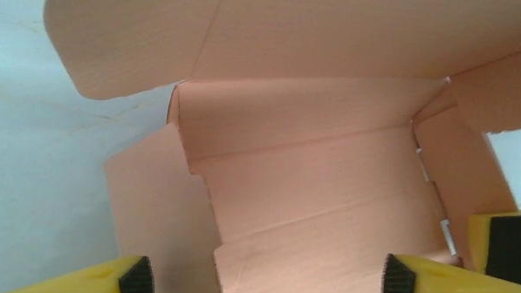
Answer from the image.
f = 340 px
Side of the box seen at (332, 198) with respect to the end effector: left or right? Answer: right
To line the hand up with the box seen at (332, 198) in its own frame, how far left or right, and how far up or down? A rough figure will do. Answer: 3 cm to the right, 3 cm down
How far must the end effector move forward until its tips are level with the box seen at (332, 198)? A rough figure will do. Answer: 8 cm
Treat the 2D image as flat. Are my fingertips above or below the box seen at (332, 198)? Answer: below
